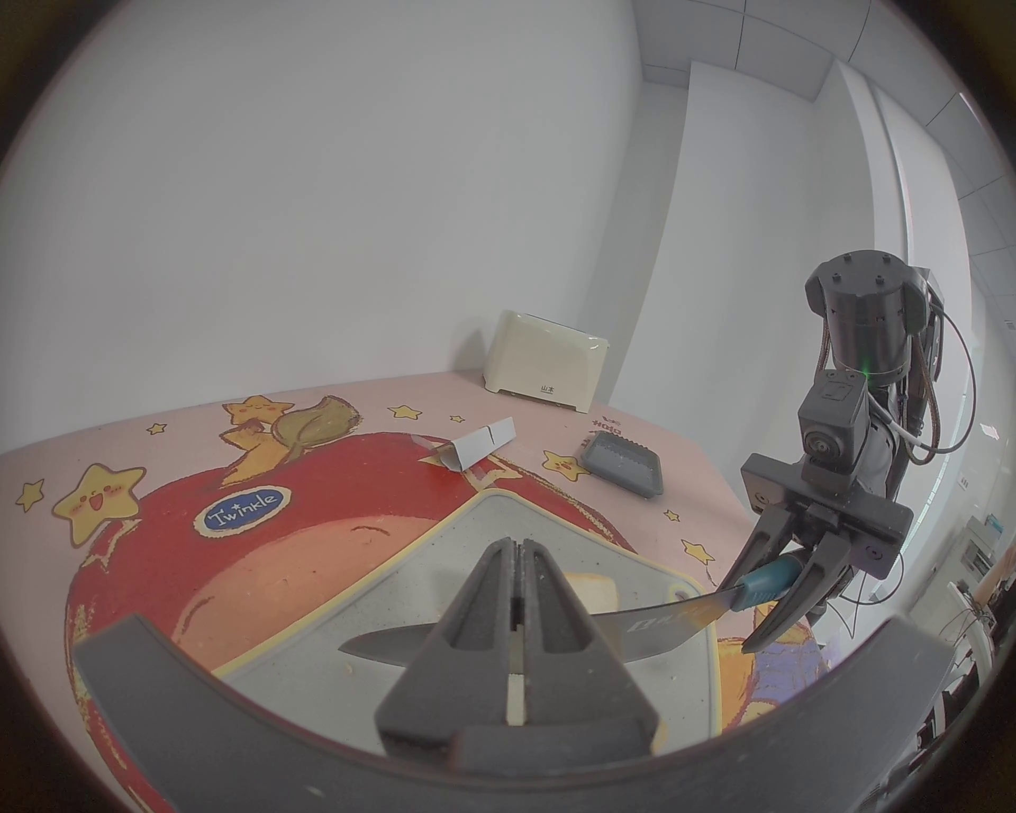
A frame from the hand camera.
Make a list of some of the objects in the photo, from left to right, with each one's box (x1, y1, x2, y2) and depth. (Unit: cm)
1. white folded card: [436, 417, 516, 472], 23.6 cm
2. cream toaster: [484, 311, 609, 413], 51.4 cm
3. dark gray tray: [580, 431, 664, 499], 35.1 cm

